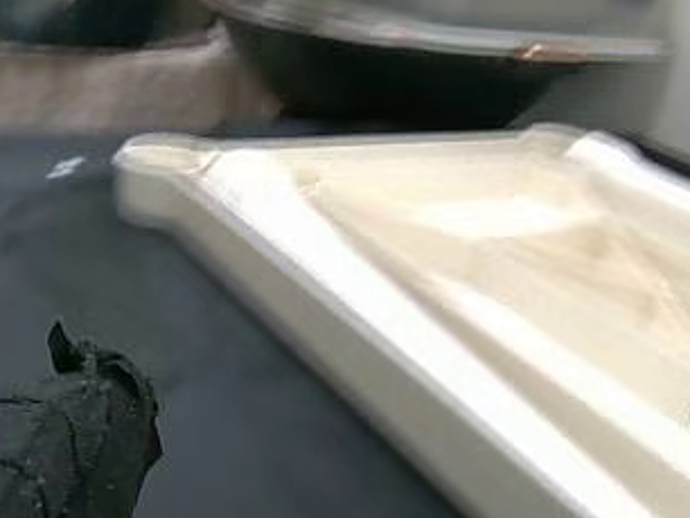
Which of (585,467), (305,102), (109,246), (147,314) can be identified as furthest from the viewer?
(305,102)

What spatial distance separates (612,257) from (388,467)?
21.9 centimetres

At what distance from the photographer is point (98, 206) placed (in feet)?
1.70

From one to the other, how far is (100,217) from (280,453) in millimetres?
232

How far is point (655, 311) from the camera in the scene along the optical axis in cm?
42.1

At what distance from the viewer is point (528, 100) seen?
29.84 inches

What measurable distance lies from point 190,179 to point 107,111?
0.45m

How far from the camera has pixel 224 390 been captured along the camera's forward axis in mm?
353

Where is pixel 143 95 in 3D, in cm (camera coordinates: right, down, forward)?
(-19.8, -16.1, 91.8)

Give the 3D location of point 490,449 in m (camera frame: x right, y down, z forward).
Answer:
(0.047, 0.061, 0.294)

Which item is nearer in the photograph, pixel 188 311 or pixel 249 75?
pixel 188 311

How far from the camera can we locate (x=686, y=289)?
456 mm

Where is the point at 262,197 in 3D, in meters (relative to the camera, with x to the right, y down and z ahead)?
(-0.041, -0.031, 0.463)

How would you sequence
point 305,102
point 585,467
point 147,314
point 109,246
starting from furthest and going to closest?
point 305,102
point 109,246
point 147,314
point 585,467

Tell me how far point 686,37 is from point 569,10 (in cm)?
11.7

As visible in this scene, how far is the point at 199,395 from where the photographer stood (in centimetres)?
34.9

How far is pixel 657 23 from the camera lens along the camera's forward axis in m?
0.77

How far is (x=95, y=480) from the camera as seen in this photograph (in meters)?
0.09

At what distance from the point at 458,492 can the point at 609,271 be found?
0.20 m

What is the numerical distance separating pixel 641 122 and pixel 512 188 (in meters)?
0.30

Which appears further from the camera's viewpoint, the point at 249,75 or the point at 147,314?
the point at 249,75

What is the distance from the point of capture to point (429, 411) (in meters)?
0.32

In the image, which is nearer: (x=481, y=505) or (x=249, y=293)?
(x=481, y=505)
